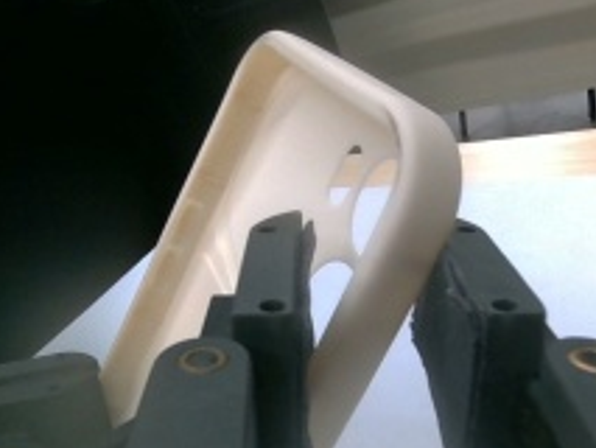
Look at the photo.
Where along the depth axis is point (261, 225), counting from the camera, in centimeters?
Estimated at 10.9 centimeters.

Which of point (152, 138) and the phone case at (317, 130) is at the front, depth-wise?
The phone case at (317, 130), it seems.

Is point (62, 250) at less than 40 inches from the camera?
no

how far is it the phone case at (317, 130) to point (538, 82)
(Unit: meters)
Close to 1.479 meters.

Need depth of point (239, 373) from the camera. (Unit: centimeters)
Somewhere near 6.8 centimeters.

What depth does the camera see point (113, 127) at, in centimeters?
148.1 centimeters, roughly.

